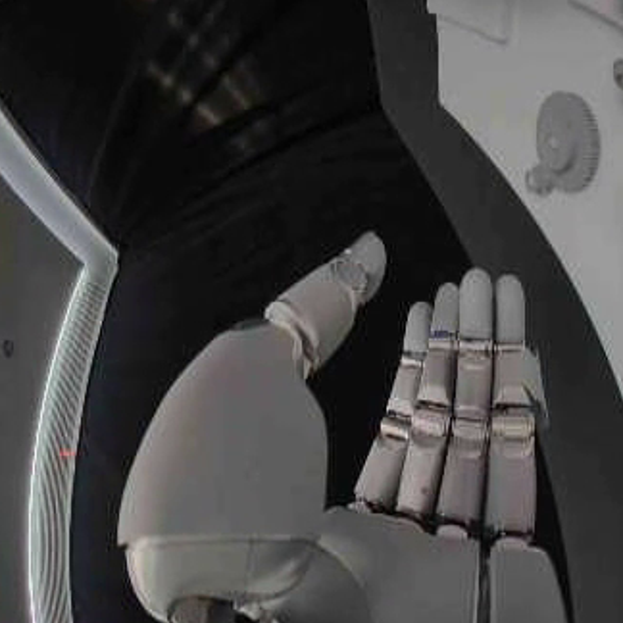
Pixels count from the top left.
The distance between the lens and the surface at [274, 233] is 1179 mm.
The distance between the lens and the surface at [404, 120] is 554 mm.
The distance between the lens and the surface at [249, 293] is 1087 mm.
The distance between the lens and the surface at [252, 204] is 1325 mm.
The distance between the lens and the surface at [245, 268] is 1158 mm.
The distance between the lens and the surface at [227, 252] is 1245 mm.
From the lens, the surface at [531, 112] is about 155 mm away.
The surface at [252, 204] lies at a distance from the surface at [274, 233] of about 258 mm.
